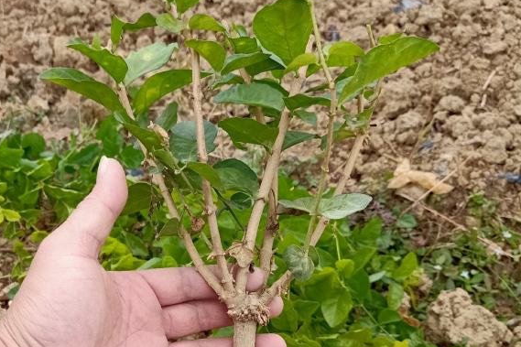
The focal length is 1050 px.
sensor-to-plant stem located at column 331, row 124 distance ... 61cm.
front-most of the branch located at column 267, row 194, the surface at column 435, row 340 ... The branch located at column 267, row 194.
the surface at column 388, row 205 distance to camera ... 95cm.
